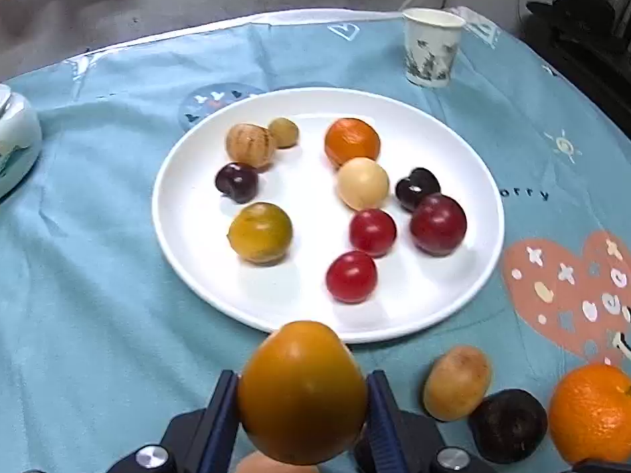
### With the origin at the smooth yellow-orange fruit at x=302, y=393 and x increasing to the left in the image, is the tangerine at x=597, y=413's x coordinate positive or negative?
negative

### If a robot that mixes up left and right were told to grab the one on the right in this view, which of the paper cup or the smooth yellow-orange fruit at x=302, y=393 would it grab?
the smooth yellow-orange fruit

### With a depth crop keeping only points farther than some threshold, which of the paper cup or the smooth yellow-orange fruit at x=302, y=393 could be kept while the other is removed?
the paper cup

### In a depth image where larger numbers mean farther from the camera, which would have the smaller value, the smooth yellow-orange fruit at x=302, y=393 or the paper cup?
the smooth yellow-orange fruit

